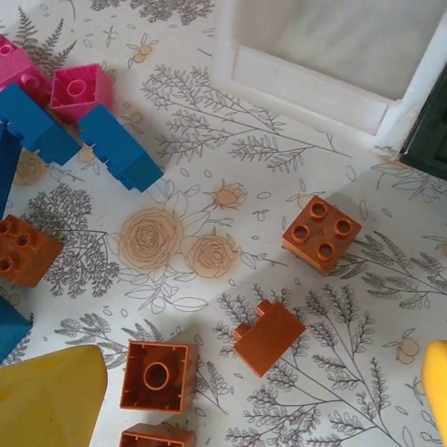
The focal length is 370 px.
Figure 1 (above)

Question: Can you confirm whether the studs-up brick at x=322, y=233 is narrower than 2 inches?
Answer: yes

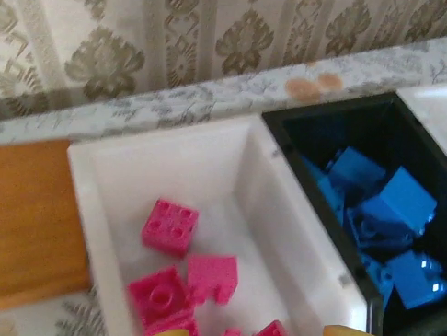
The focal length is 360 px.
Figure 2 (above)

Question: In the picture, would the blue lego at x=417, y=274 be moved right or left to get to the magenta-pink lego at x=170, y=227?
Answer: left

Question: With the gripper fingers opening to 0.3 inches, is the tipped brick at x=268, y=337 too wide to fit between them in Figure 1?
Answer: yes

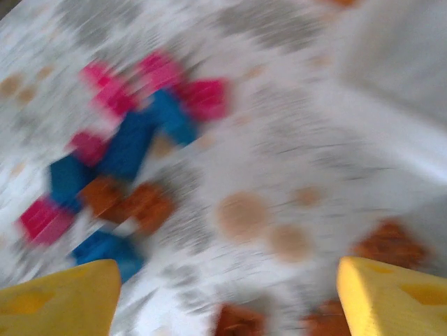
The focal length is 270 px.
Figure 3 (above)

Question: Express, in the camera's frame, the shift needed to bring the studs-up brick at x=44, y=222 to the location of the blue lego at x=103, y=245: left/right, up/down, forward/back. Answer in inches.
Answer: right 3 inches, down 0 inches and back 2 inches

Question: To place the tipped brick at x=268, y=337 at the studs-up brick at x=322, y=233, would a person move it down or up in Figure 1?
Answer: up

